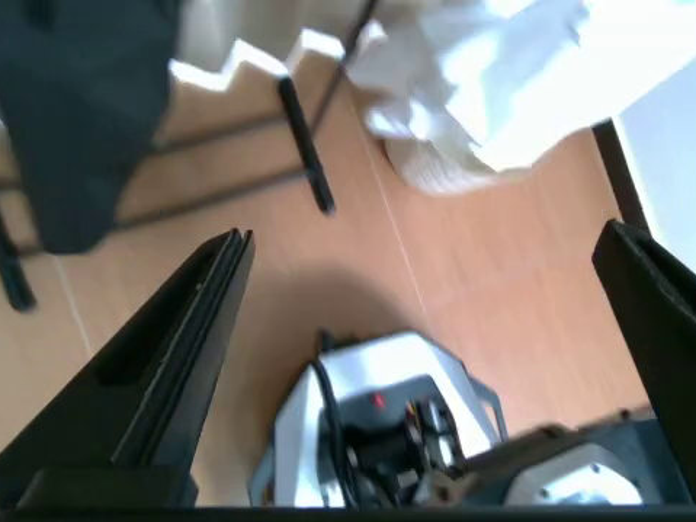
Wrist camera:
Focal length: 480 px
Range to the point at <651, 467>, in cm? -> 44.9
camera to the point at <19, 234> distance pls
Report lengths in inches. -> 46.2
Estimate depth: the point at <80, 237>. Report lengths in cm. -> 56.0
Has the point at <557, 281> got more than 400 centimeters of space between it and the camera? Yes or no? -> No.
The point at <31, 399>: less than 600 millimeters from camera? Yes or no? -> No.
